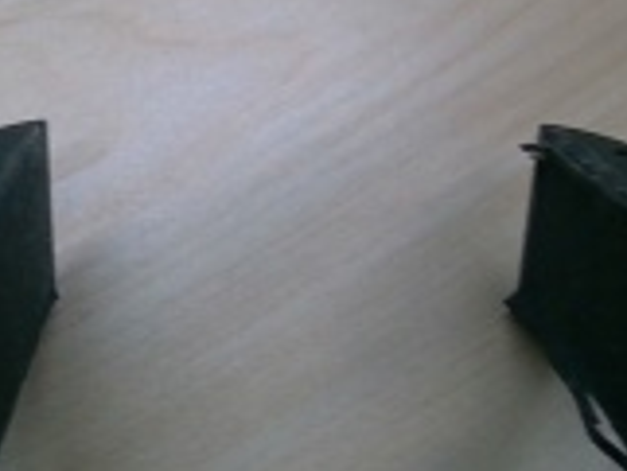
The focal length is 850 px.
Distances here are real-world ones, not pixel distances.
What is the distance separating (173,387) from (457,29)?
0.068m

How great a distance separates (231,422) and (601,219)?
0.156 feet

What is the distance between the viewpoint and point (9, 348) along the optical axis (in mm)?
78

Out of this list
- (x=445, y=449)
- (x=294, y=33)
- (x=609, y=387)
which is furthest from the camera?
(x=294, y=33)

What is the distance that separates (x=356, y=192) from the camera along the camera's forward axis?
0.116 m

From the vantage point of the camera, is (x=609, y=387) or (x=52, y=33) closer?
(x=609, y=387)

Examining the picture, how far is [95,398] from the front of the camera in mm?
101

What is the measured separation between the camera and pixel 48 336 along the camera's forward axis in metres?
0.103

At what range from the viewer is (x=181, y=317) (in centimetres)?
10.6

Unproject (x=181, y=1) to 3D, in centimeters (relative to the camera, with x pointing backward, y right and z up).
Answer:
(-12.6, -2.0, 3.6)

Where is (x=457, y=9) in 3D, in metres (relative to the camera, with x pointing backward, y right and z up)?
(-0.130, 0.022, 0.035)

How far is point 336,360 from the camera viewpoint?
0.349 ft

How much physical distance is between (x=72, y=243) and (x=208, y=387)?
0.085 ft

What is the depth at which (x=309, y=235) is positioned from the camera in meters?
0.113

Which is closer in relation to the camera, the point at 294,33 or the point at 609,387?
the point at 609,387

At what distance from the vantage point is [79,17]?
0.123 meters

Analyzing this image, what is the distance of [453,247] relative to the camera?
0.114 metres

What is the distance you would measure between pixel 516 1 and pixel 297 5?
0.034 meters

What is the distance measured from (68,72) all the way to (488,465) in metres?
0.076

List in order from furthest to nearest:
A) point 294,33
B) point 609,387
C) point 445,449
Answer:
point 294,33
point 445,449
point 609,387

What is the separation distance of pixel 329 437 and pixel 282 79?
0.050 metres

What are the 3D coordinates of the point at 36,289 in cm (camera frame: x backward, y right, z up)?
(-8.7, -2.9, -0.6)

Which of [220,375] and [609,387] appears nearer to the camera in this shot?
[609,387]
